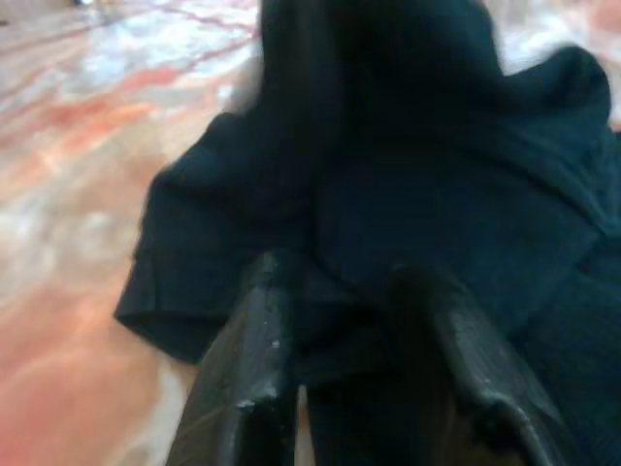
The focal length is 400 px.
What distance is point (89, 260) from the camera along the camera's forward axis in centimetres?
18.9

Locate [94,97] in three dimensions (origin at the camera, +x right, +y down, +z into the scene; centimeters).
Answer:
(-19.7, -12.1, 35.0)

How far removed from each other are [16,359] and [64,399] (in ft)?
0.108

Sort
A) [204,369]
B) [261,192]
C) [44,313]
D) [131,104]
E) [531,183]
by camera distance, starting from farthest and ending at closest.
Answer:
[131,104], [44,313], [261,192], [531,183], [204,369]

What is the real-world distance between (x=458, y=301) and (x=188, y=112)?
0.923ft

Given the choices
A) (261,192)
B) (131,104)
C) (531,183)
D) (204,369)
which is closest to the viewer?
(204,369)

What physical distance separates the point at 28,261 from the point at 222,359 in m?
0.185

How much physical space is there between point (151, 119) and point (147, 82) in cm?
7.8

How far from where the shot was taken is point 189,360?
0.134 metres

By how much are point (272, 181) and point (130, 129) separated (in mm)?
208

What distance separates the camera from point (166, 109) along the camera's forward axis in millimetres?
309

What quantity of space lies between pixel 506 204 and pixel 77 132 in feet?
1.031

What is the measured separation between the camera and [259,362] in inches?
2.36

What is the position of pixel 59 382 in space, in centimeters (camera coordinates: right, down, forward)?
(-9.2, 5.4, 14.2)

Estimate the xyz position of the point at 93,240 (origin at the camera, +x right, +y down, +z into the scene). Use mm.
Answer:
(-113, 4, 200)

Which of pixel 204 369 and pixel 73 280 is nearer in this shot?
pixel 204 369

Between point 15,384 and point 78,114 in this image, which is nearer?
point 15,384

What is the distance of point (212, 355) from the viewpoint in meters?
0.065

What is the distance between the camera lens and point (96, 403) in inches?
5.29

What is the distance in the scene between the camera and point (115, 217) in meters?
0.211

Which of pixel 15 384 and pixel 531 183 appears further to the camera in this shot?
pixel 15 384

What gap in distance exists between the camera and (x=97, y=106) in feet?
1.099

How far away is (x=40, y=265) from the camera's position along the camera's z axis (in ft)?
0.627
